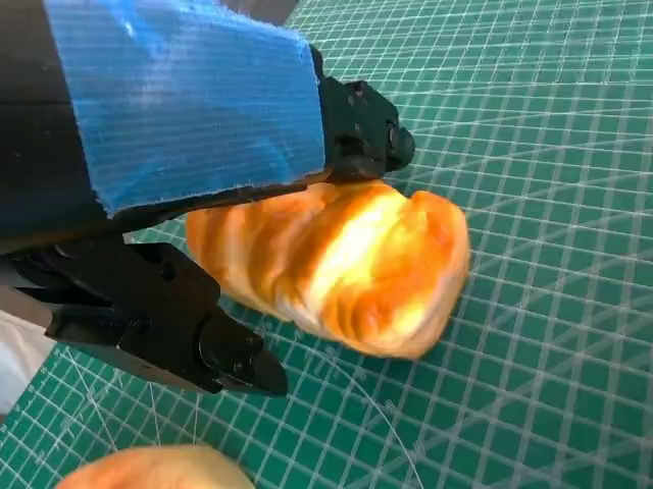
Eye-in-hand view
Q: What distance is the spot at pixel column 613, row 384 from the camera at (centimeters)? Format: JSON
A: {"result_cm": 11.8}
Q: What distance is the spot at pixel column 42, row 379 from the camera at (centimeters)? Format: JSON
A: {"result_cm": 19.7}
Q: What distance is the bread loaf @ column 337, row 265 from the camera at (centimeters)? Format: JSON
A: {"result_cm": 11.7}
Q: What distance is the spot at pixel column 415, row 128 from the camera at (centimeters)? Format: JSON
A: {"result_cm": 19.6}
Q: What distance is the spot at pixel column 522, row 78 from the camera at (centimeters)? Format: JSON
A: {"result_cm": 18.9}
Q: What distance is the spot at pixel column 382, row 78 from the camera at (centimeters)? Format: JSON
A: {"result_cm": 22.3}
